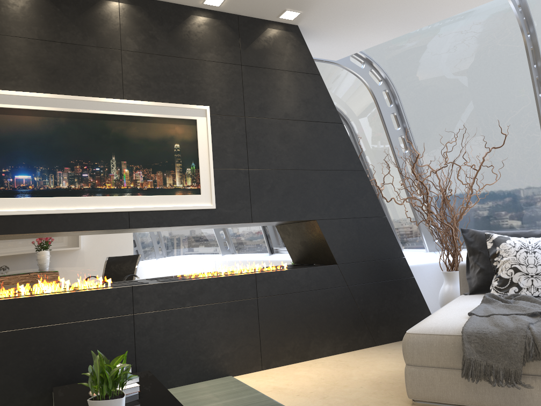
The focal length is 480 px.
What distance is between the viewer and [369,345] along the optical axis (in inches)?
167

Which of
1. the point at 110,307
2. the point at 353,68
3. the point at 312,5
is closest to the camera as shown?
the point at 110,307

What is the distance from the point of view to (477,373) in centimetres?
249

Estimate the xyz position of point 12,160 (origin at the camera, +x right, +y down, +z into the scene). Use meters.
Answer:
(-1.66, -0.27, 3.06)

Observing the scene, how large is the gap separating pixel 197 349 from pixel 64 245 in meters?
1.24

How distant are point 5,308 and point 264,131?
2.27 metres

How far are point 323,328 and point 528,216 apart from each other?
2.93 metres

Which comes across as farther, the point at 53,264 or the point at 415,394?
the point at 53,264

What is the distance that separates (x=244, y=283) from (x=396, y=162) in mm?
2842

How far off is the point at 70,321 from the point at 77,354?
217 millimetres

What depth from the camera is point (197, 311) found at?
3.53 m

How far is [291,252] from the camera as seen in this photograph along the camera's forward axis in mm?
4402

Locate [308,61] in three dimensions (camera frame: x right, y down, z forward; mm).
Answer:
(336, -1268, 4260)

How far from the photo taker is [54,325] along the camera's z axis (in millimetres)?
3077

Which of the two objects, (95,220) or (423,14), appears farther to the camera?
(423,14)

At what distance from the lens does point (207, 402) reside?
3.02m

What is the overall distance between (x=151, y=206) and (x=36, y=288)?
3.08 ft

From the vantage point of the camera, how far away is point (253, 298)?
3.76m

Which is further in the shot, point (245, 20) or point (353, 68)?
point (353, 68)

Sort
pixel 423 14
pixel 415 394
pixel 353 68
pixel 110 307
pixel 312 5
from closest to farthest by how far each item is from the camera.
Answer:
pixel 415 394 → pixel 110 307 → pixel 312 5 → pixel 423 14 → pixel 353 68

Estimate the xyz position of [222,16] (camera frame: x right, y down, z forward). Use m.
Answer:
(-0.39, -1.53, 3.90)

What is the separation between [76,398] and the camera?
8.83ft

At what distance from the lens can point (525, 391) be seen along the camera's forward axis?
95.9 inches
